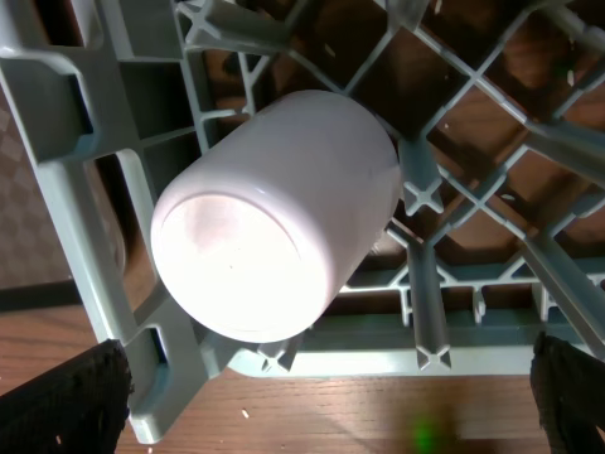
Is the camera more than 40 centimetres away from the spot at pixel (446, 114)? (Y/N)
N
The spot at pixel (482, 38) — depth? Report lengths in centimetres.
17.3
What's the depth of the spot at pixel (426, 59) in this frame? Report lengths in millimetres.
180
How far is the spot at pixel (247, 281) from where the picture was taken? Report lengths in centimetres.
11.3
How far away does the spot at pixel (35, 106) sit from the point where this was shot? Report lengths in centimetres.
12.3
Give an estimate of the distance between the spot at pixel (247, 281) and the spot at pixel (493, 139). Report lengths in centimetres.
13.8
